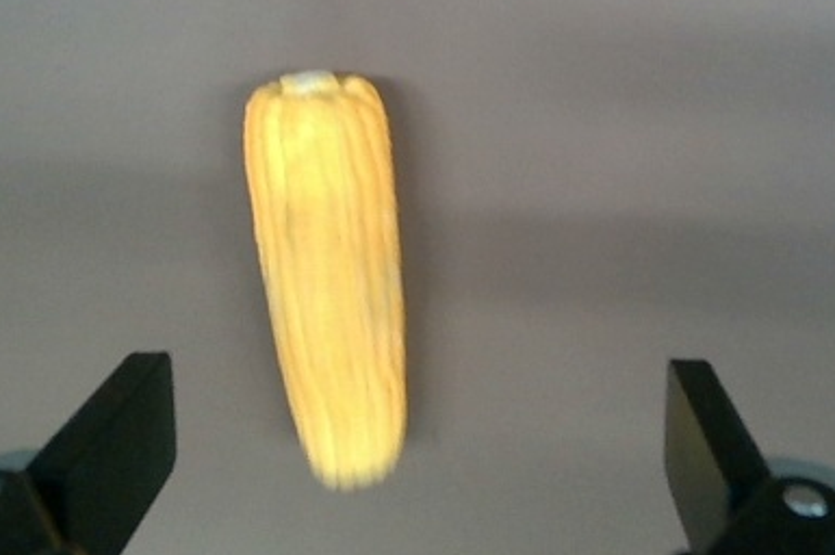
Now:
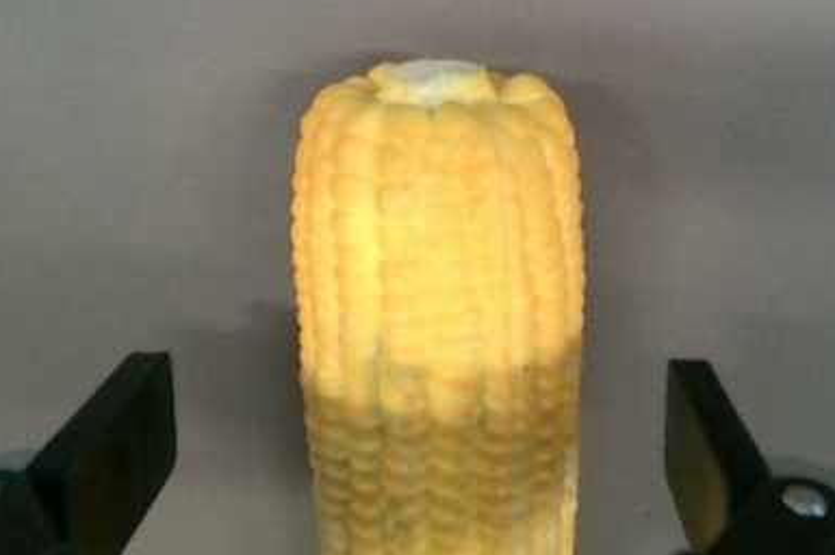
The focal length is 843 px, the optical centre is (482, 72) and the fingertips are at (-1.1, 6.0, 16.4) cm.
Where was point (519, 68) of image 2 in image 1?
[352, 71]
